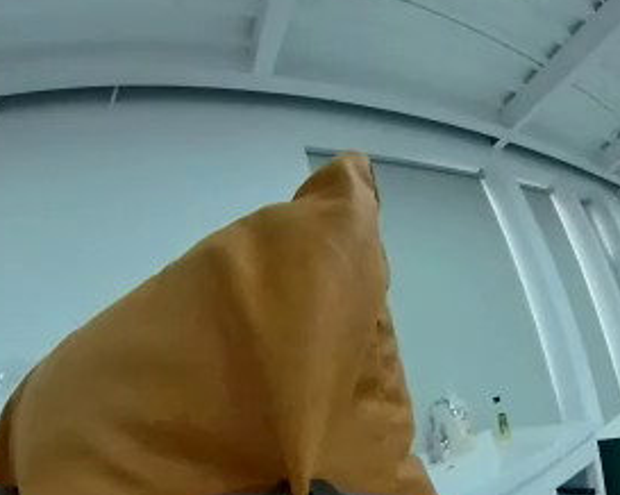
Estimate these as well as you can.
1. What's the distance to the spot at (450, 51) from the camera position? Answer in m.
Somewhere near 2.02 m.
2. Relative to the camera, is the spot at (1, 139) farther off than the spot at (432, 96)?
No.
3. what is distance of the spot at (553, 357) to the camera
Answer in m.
Roughly 2.00 m from the viewpoint.
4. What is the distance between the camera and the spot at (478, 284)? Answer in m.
Roughly 2.05 m from the viewpoint.
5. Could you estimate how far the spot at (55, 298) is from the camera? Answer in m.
Its depth is about 1.07 m.
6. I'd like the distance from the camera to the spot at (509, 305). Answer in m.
Approximately 2.09 m.
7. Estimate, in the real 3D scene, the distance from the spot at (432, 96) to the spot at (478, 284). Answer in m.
Looks like 1.34 m.
